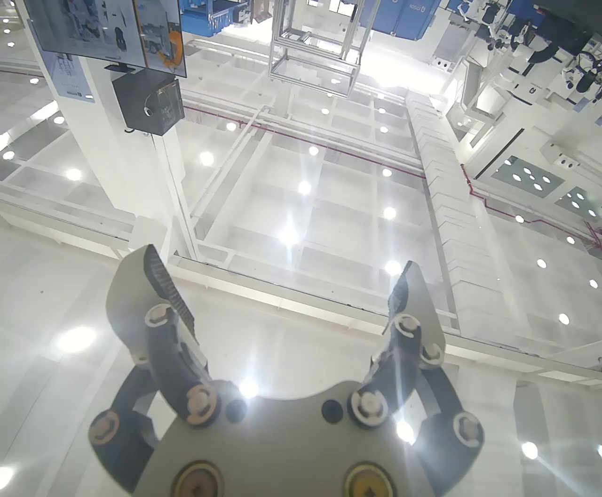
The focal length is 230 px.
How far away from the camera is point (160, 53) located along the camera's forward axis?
1002mm

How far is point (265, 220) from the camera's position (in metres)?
3.55

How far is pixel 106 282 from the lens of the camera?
273.9 cm

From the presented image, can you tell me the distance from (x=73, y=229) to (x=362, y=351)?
3.65m

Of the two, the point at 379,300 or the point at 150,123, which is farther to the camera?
the point at 379,300

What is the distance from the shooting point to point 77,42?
3.050ft

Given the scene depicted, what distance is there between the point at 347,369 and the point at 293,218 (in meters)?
2.26

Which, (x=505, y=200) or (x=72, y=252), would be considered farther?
(x=505, y=200)

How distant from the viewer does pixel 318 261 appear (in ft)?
10.76

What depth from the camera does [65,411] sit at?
2.04 meters

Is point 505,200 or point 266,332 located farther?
point 505,200

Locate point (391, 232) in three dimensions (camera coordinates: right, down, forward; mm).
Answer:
(1712, -295, 3765)

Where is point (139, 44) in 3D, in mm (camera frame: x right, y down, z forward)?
(-693, -949, 951)

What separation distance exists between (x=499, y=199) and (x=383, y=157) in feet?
9.14

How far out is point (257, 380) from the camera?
2.50 m

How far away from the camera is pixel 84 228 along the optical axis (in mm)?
2356

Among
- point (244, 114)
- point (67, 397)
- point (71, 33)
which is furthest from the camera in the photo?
point (244, 114)

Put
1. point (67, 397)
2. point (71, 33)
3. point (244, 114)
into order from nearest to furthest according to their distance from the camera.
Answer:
1. point (71, 33)
2. point (67, 397)
3. point (244, 114)

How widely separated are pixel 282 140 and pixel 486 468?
5.42m

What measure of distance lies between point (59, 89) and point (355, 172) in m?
4.27

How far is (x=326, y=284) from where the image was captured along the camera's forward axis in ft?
9.40

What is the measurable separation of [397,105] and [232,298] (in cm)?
661.1

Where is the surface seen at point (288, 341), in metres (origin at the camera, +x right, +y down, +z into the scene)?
(-0.018, 1.133, 2.769)
